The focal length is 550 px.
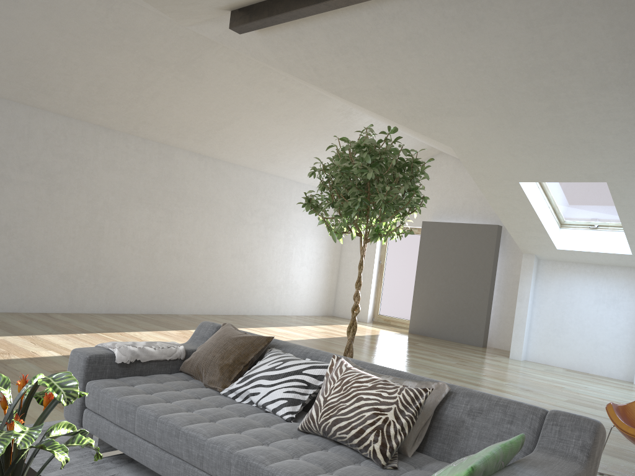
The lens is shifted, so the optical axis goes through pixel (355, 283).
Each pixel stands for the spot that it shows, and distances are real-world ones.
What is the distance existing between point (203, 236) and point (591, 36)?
7003 mm

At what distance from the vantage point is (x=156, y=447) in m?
2.46

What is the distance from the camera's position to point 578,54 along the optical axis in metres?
4.75

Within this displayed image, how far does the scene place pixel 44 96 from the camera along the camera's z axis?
717cm

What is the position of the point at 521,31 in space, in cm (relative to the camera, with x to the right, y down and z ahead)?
(143, -217, 473)

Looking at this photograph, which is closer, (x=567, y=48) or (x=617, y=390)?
(x=567, y=48)

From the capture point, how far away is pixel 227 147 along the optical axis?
9341 mm

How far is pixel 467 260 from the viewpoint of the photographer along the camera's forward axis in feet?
33.7

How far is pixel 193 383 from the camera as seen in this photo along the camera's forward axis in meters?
3.09

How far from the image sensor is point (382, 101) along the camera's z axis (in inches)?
251

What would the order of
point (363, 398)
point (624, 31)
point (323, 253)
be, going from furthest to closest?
point (323, 253) → point (624, 31) → point (363, 398)

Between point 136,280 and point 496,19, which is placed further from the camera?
point 136,280

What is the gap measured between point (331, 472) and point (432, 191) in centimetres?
964

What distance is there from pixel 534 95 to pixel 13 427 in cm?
529

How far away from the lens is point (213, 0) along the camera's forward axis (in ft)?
16.8

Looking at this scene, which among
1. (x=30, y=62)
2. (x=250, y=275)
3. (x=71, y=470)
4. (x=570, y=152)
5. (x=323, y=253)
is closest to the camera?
(x=71, y=470)

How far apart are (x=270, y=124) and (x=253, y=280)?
3.15m

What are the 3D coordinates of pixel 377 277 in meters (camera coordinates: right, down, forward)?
(0.48, -0.14, 12.14)

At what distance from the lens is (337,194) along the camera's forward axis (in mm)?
3164

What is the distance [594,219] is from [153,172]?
22.2ft

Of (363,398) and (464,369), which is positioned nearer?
(363,398)

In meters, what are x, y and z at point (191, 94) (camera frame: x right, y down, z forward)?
(-2.29, -2.64, 7.68)

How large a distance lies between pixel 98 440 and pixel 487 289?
8.08 meters
